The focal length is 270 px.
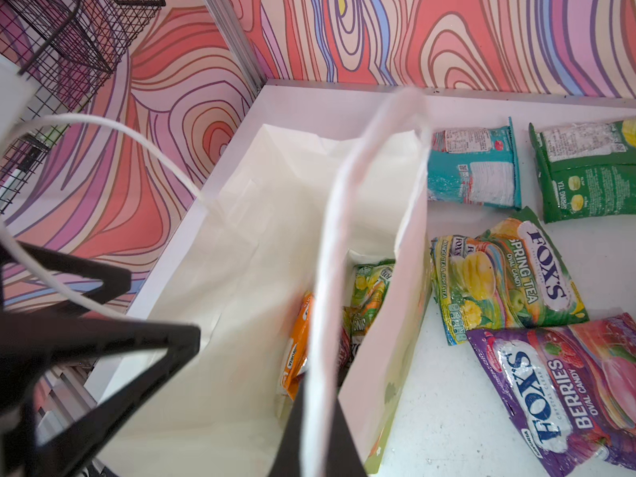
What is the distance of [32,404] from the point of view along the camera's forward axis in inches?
3.59

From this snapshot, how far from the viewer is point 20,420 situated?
88 mm

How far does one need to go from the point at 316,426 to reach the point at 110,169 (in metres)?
0.595

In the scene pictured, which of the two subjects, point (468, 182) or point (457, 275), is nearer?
point (457, 275)

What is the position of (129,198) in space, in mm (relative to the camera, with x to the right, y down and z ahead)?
(-378, -74, 532)

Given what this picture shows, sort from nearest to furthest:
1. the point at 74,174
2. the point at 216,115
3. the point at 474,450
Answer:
the point at 474,450
the point at 74,174
the point at 216,115

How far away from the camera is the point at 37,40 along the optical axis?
0.364m

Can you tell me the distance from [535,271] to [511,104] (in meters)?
0.287

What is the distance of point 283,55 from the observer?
62.4 cm

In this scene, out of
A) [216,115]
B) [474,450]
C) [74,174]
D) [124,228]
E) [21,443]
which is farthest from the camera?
[216,115]

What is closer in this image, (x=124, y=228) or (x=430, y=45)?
(x=430, y=45)

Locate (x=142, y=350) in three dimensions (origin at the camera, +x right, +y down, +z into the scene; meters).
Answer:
(-0.079, 0.047, 0.120)

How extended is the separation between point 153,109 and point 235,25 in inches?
10.28

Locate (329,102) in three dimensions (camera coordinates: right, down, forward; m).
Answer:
(0.023, -0.274, 0.583)

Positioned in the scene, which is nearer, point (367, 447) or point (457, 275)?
point (367, 447)

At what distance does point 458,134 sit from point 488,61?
150 millimetres

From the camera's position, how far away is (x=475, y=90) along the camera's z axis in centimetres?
49.8

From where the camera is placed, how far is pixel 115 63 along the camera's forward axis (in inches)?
17.78

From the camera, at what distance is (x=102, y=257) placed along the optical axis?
1.706 feet

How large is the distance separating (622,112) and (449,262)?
0.340 m

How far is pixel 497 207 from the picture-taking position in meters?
0.374

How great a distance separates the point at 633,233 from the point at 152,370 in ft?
1.638

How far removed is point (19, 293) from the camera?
42.6 centimetres
